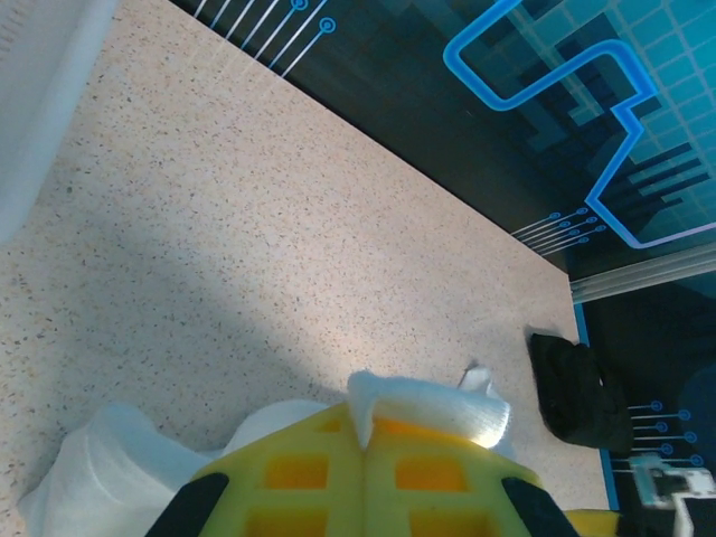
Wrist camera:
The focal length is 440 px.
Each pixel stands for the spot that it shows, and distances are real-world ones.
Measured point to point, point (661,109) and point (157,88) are 58.2 centimeters apart.
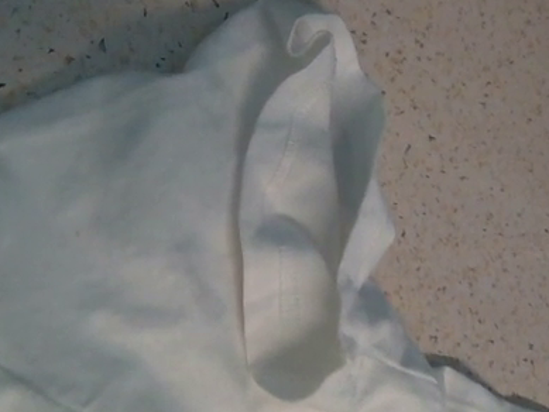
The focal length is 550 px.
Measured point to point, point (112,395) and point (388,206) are 14.3 centimeters apart.
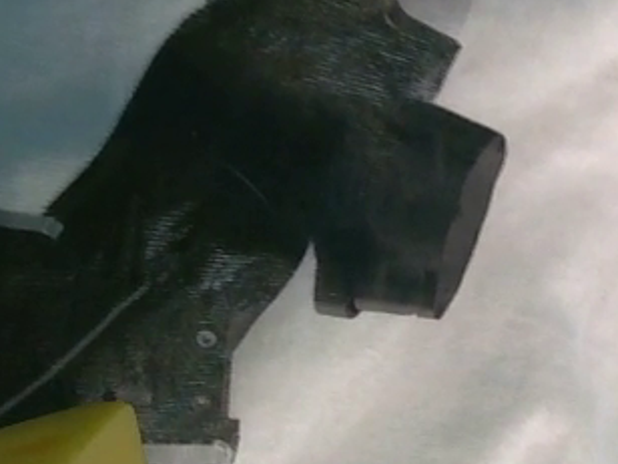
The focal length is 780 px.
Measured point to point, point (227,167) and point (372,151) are 2.5 centimeters apart.
